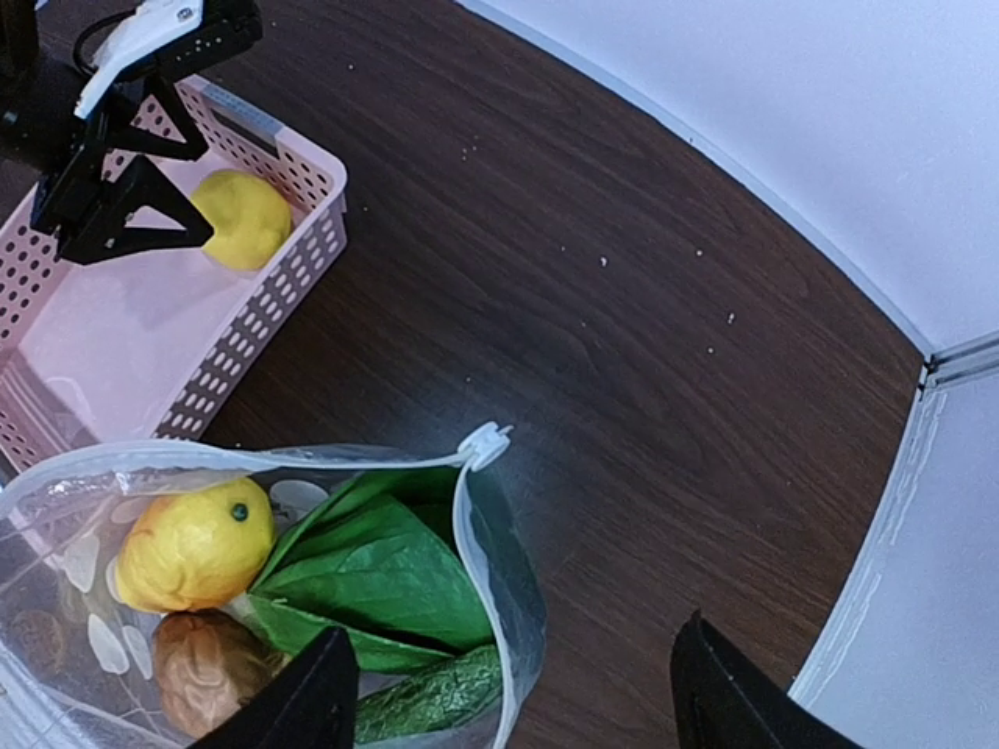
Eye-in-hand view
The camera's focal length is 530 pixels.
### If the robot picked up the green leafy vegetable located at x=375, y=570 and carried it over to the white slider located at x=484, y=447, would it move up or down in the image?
Up.

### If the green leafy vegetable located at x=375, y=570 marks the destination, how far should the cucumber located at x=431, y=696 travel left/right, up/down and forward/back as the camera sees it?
21 millimetres to the left, 37 millimetres up, 21 millimetres forward.

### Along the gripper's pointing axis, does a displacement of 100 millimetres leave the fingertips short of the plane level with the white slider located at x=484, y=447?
No.

